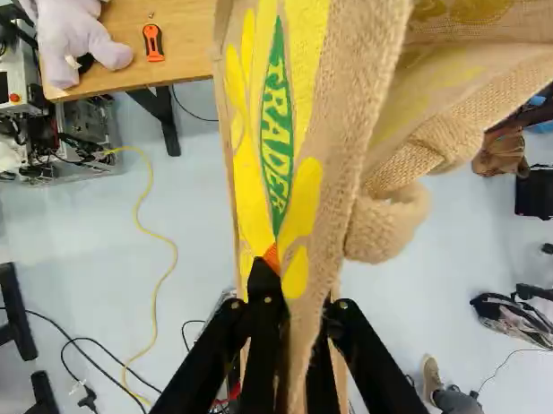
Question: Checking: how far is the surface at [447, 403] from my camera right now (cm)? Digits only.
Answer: 97.4

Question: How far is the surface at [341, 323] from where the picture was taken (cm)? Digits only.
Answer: 11.5

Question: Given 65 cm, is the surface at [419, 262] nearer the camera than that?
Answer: No.

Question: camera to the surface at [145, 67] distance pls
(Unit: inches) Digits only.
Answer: 24.4

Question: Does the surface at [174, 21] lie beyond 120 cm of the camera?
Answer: No.

